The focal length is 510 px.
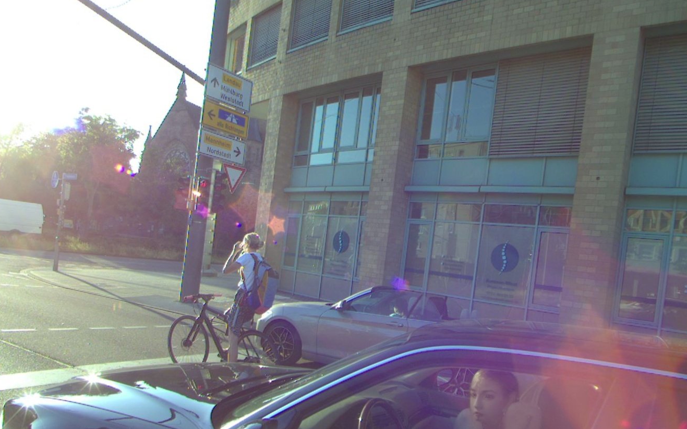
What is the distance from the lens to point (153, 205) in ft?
177

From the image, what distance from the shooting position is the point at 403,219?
48.9 ft

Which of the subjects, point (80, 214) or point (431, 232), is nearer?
point (431, 232)

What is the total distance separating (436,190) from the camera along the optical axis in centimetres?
1421

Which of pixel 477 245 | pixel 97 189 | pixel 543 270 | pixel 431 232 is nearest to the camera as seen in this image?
pixel 543 270

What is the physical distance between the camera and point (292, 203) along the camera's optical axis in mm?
18961

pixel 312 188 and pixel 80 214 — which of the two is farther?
pixel 80 214

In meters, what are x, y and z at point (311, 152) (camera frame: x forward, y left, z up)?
(18.33, 1.16, 2.06)

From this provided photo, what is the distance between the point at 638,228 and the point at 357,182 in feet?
25.6

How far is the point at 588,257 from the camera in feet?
37.0

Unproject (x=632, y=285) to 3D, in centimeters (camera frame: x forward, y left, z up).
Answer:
(1149, -626, -151)

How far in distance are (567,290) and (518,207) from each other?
2943mm

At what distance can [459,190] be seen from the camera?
13.8 metres

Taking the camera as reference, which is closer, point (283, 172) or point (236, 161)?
point (236, 161)

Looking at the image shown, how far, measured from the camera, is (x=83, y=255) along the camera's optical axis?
2907 cm

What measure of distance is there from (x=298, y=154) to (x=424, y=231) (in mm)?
6282

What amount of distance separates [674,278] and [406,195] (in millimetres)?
6657

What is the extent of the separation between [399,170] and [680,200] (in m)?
6.52

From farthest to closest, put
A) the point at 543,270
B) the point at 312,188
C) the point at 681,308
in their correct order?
1. the point at 312,188
2. the point at 543,270
3. the point at 681,308

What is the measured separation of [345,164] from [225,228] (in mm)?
45754

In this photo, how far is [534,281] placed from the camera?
12589mm

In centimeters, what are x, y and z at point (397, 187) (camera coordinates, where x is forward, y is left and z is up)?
(1464, -148, 70)

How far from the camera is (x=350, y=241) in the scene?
644 inches
